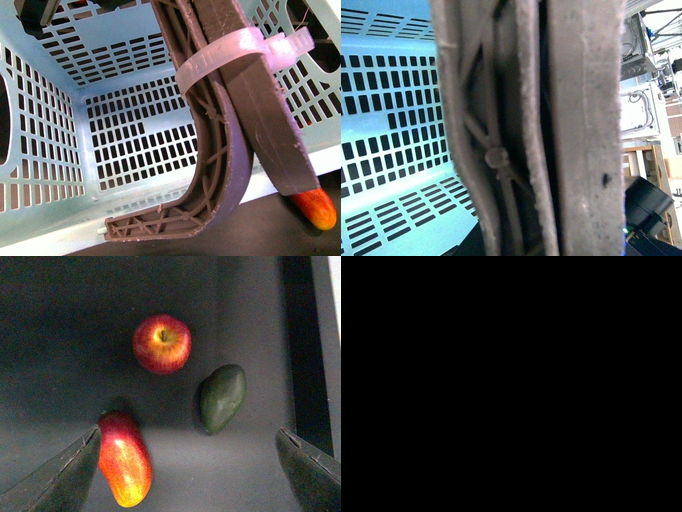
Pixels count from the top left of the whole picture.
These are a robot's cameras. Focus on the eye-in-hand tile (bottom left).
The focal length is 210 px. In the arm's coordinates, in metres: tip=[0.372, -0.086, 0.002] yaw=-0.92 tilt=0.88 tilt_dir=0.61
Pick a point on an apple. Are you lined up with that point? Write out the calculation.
Apple: pixel (161, 344)
Spot straight below the gripper: (167, 455)
Offset right in the image ≈ -0.013 m
Offset up in the image ≈ 0.135 m
Image right, in the arm's axes = (cos(yaw), sin(yaw)) = (cos(-0.92), sin(-0.92)) = (0.606, -0.796)
Image up, in the arm's axes = (-sin(yaw), cos(yaw)) = (0.796, 0.606)
Move = offset right × image right + offset up × image up = -0.013 × (0.606, -0.796) + 0.135 × (0.796, 0.606) = (0.100, 0.092) m
New position = tip + move = (0.372, -0.086) + (0.100, 0.092) = (0.472, 0.006) m
Distance to move = √(0.100² + 0.092²) = 0.136 m
Lined up (within 0.02 m)? 0.136 ≥ 0.02, so no
